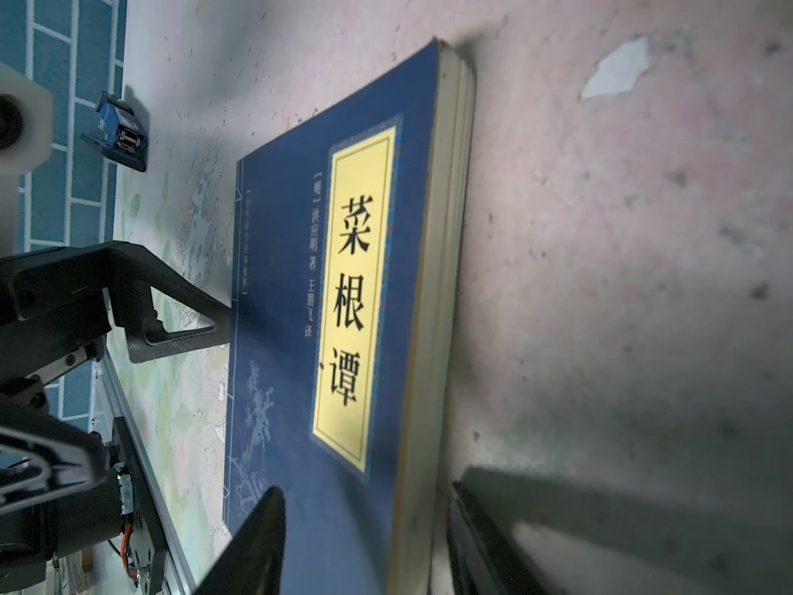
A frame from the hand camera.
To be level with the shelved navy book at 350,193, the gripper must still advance 4.8 cm.
